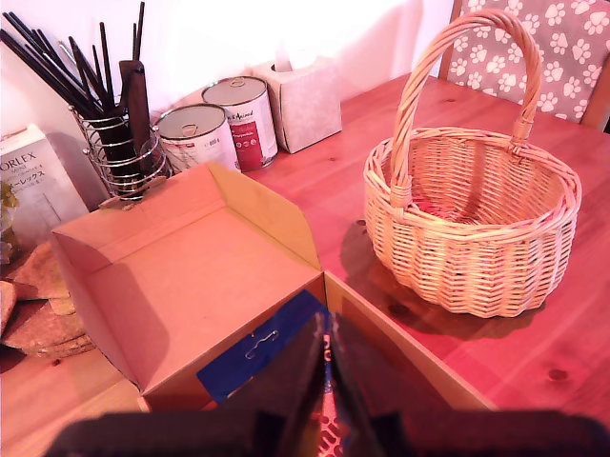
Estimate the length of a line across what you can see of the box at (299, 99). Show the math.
True size: about 11.4 cm
Endpoints: (271, 110), (335, 86)
Size in pixels = sqrt((335 - 271)^2 + (110 - 86)^2) = 68 px
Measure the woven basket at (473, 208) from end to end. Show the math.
True size: about 24.6 cm
Endpoints: (424, 54), (508, 315)
Size in pixels = sqrt((508 - 424)^2 + (315 - 54)^2) = 274 px
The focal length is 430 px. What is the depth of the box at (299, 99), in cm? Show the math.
Depth = focal length * true size / size in pixels = 430 * 11.4 / 68 = 72.1 cm
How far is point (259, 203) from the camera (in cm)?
47.1
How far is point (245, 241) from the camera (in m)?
0.483
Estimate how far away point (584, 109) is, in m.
0.683
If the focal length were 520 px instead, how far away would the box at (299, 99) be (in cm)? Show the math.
Depth = focal length * true size / size in pixels = 520 * 11.4 / 68 = 87.2 cm
